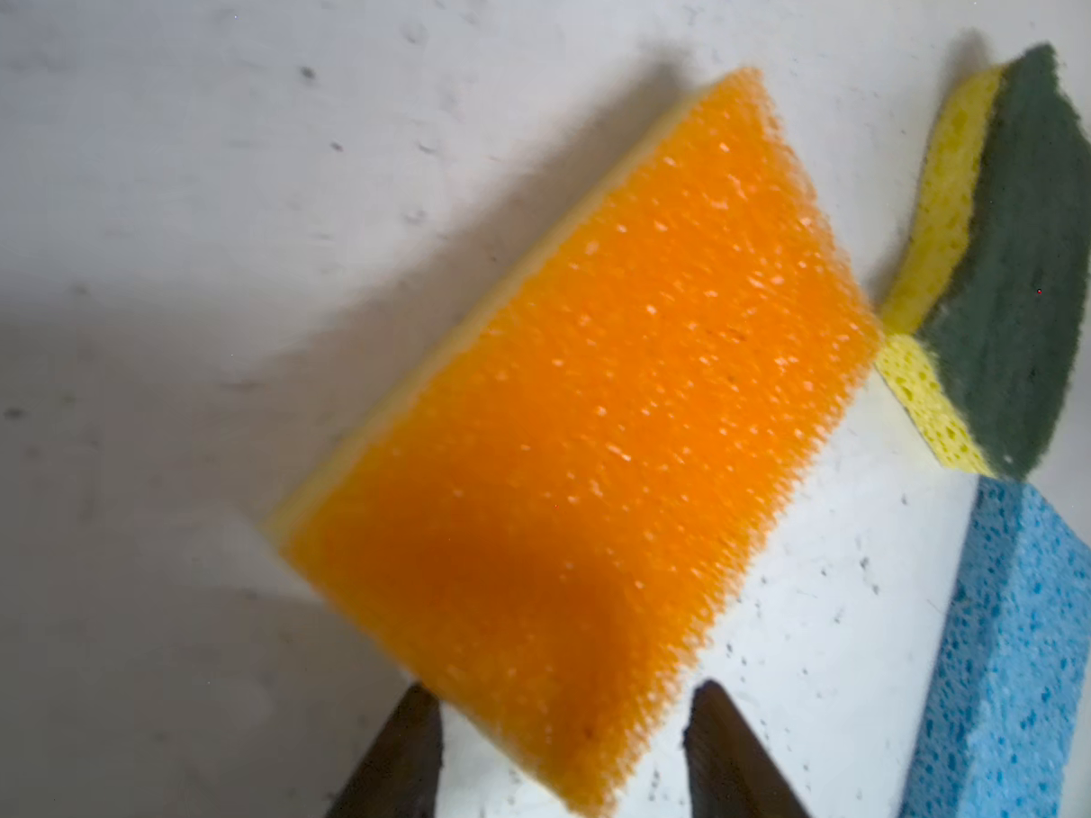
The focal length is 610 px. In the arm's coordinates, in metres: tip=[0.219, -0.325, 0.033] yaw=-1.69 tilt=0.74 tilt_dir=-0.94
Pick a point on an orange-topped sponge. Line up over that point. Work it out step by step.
Orange-topped sponge: at (533, 527)
Where the gripper would land: (557, 702)
Gap right in the image ≈ -0.004 m
Gap up in the image ≈ 0.027 m
Image right, in the arm's axes = (cos(yaw), sin(yaw)) = (cos(-1.69), sin(-1.69)) = (-0.119, -0.993)
Image up, in the arm's axes = (-sin(yaw), cos(yaw)) = (0.993, -0.119)
Move = gap right × image right + gap up × image up = -0.004 × (-0.119, -0.993) + 0.027 × (0.993, -0.119) = (0.027, 0.001) m
Target = tip + move = (0.219, -0.325) + (0.027, 0.001) = (0.246, -0.324) m
Distance to move = √(0.027² + 0.001²) = 0.027 m
Lined up before the move (within 0.02 m)? 0.027 ≥ 0.02, so no
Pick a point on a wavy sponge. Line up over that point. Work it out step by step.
Wavy sponge: at (983, 306)
Where the gripper would land: (557, 702)
Gap right in the image ≈ 0.133 m
Gap up in the image ≈ 0.065 m
Image right, in the arm's axes = (cos(yaw), sin(yaw)) = (cos(-1.69), sin(-1.69)) = (-0.119, -0.993)
Image up, in the arm's axes = (-sin(yaw), cos(yaw)) = (0.993, -0.119)
Move = gap right × image right + gap up × image up = 0.133 × (-0.119, -0.993) + 0.065 × (0.993, -0.119) = (0.049, -0.140) m
Target = tip + move = (0.219, -0.325) + (0.049, -0.140) = (0.268, -0.465) m
Distance to move = √(0.049² + (-0.140)²) = 0.148 m
Lined up before the move (within 0.02 m)? 0.148 ≥ 0.02, so no
